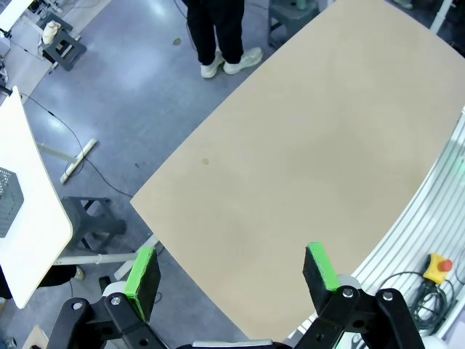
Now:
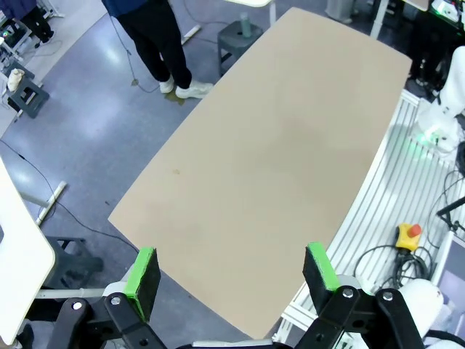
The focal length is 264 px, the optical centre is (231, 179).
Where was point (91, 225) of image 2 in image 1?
[119, 186]
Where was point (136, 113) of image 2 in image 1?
[176, 74]
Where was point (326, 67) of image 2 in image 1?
[388, 63]
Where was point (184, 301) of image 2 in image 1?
hidden
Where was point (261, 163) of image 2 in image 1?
[301, 166]
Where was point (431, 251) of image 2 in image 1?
[455, 286]
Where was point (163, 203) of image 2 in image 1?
[188, 195]
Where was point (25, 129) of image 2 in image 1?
[60, 81]
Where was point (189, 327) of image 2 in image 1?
[202, 302]
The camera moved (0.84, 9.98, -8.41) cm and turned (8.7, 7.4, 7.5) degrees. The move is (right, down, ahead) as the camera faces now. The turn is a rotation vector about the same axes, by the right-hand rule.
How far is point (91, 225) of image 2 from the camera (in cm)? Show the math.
Same point in image 1: (119, 186)
Lens distortion: too large to triangulate
Depth by eye ≈ 177.1 cm
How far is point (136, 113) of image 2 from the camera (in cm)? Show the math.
Same point in image 1: (176, 74)
Lens distortion: too large to triangulate
Depth by eye ≈ 204.2 cm
